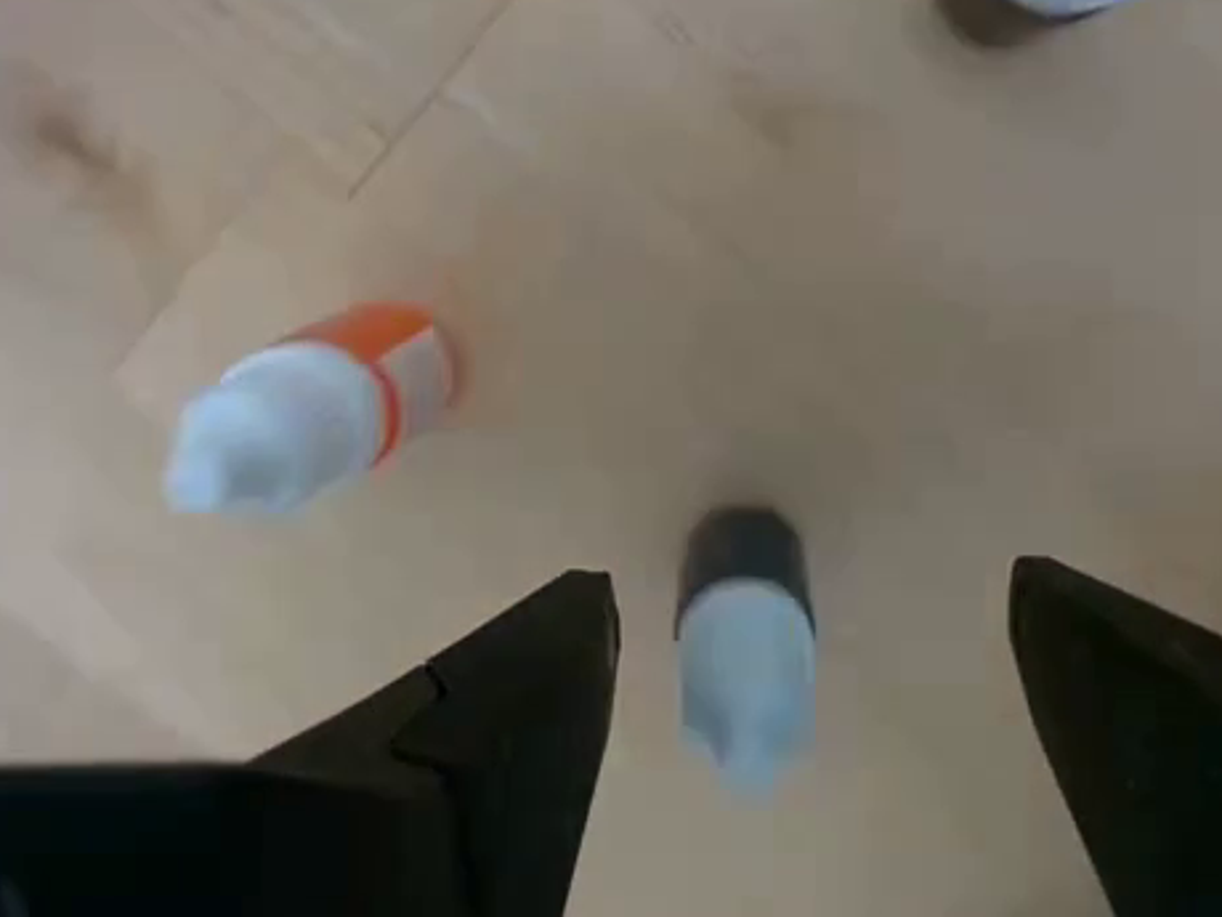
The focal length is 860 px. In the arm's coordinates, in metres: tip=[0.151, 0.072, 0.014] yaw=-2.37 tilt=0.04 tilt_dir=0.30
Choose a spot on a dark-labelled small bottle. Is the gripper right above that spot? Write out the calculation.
Dark-labelled small bottle: pixel (745, 633)
Spot straight below the gripper: (815, 500)
Gap right in the picture ≈ -0.010 m
Gap up in the picture ≈ -0.007 m
Picture right, in the arm's axes = (cos(yaw), sin(yaw)) = (cos(-2.37), sin(-2.37)) = (-0.717, -0.697)
Picture up, in the arm's axes = (-sin(yaw), cos(yaw)) = (0.697, -0.717)
Move = gap right × picture right + gap up × picture up = -0.010 × (-0.717, -0.697) + (-0.007) × (0.697, -0.717) = (0.002, 0.012) m
New position = tip + move = (0.151, 0.072) + (0.002, 0.012) = (0.153, 0.084) m
Distance to move = √(0.002² + 0.012²) = 0.012 m
Lined up (within 0.02 m)? 0.012 < 0.02, so yes
